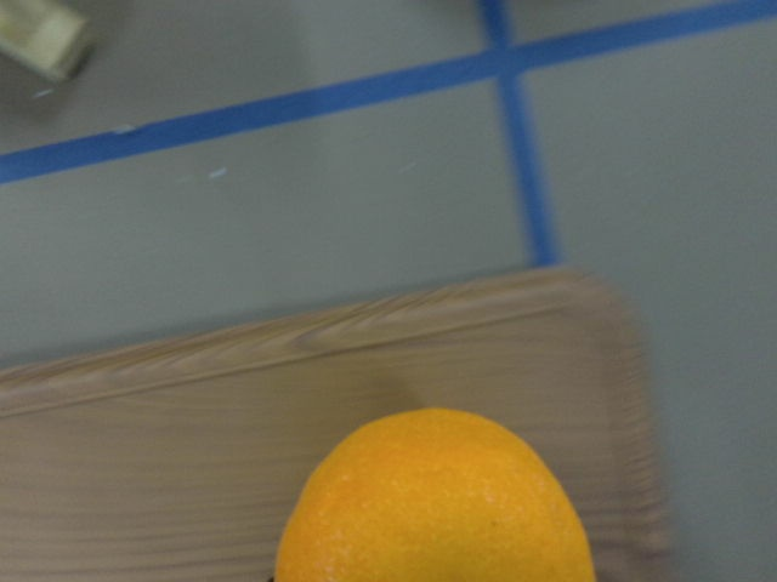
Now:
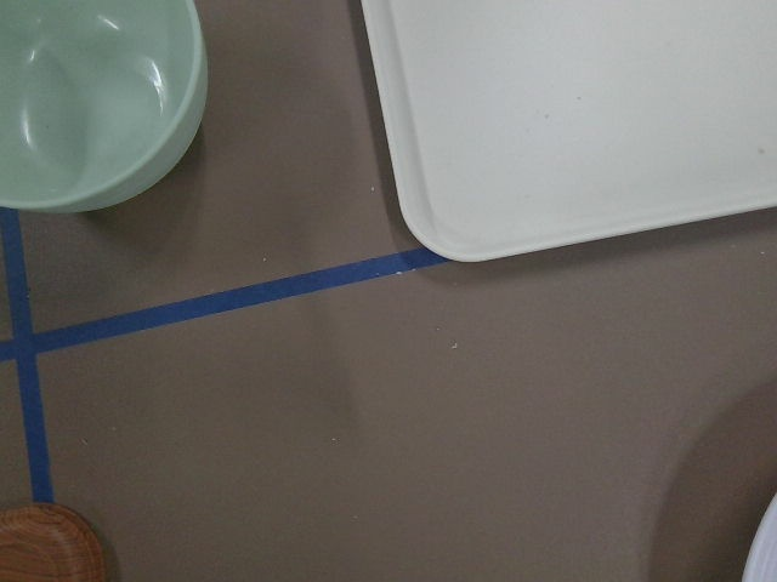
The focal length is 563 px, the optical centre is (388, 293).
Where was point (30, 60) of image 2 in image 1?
out of view
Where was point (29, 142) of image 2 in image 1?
out of view
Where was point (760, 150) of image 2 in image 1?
out of view
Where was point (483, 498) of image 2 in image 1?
out of view
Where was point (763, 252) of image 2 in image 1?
out of view
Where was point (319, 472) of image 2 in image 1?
out of view
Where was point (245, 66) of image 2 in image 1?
out of view
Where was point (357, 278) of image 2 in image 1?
out of view
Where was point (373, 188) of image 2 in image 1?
out of view
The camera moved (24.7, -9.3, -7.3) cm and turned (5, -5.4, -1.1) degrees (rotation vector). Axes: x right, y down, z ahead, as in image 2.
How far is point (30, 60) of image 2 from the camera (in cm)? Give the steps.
Same point in image 1: out of view, so can't triangulate
Estimated depth ~ 28.1 cm
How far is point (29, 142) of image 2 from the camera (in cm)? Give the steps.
Same point in image 1: out of view, so can't triangulate
Estimated depth ~ 27.8 cm
